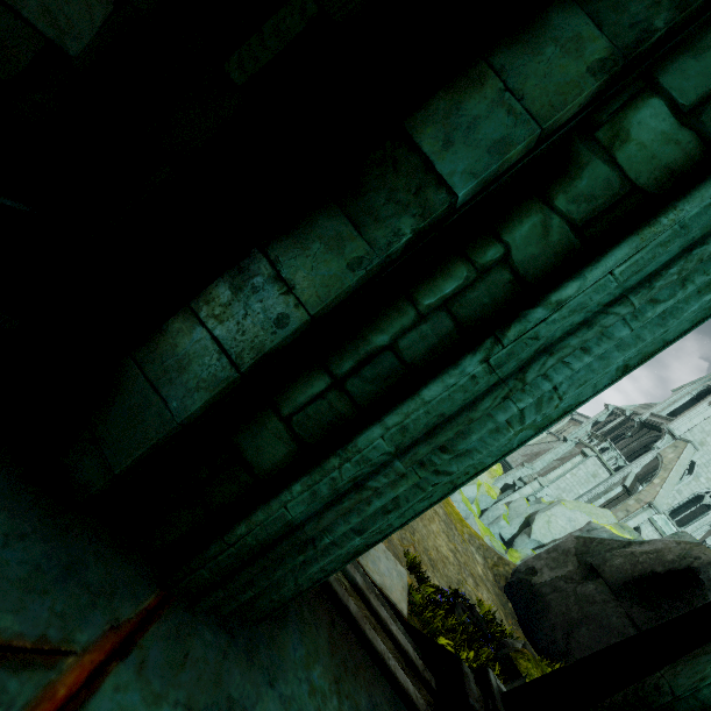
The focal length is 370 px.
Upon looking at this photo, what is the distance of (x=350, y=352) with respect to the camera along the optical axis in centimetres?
153

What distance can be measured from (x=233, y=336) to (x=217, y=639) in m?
1.41

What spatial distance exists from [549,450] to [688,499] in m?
10.3

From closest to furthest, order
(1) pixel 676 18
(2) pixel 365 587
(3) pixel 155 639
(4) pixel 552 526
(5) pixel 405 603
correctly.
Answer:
(1) pixel 676 18 → (3) pixel 155 639 → (2) pixel 365 587 → (5) pixel 405 603 → (4) pixel 552 526

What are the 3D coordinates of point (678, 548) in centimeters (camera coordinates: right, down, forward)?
(771, 459, 895)

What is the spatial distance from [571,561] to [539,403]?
1211cm

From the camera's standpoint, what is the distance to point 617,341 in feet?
5.03

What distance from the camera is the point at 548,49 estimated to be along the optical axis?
1.26 meters

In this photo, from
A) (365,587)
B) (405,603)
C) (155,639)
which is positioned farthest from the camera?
(405,603)

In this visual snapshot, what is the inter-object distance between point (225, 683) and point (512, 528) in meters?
31.8

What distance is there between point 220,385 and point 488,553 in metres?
13.4

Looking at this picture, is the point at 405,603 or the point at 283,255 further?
the point at 405,603

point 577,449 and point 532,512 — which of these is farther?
point 577,449

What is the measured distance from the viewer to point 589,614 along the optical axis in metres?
9.16

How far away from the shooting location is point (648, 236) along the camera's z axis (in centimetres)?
132

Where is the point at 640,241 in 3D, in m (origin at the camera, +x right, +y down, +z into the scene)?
(1.02, -0.41, 1.32)

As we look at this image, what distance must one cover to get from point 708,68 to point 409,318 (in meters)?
1.37

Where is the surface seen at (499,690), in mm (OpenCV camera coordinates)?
(1228, 2851, 3218)

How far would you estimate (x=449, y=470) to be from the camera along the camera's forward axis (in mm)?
1733

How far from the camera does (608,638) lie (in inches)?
343

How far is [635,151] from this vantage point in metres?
1.35

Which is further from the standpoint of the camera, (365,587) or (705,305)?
(365,587)

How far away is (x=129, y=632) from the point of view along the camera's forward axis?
1.45m
